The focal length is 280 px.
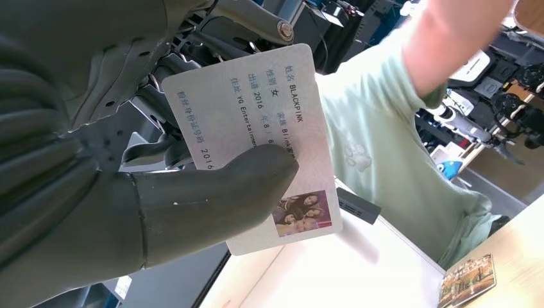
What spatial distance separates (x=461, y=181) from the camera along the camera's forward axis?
7.381ft

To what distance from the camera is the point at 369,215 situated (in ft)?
1.19

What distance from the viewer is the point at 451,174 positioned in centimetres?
225.6

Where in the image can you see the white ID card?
(266, 137)
